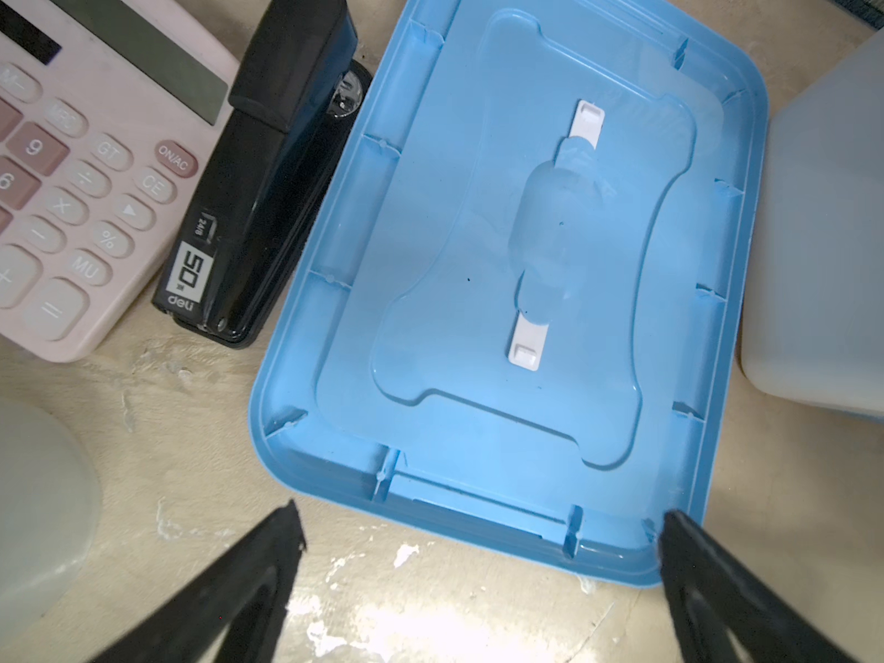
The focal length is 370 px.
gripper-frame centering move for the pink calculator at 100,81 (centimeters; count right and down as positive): -16.1, -10.2
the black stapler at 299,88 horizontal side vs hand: left
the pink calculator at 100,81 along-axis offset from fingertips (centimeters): 12.7
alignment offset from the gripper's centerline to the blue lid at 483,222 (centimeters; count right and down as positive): 0.5, -3.9
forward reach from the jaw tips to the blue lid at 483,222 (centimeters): 15.3
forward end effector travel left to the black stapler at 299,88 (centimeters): 11.3
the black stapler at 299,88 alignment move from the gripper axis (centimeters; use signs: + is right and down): -7.0, -9.9
